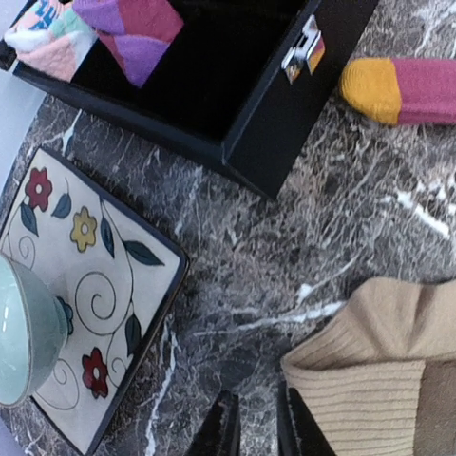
### What distance lies between the tan sock at x=385, y=377 and the tips of the gripper? Give it in inches.
4

### How much distance separates the camera from the maroon fabric at x=442, y=90? Give it in inches.
6

### My hand camera: how far up or down to the maroon fabric at x=442, y=90 from my aim? Give it in inches. Positive means down.
-4

### Does the maroon fabric at x=442, y=90 lie on the left-hand or right-hand side of the gripper?
right

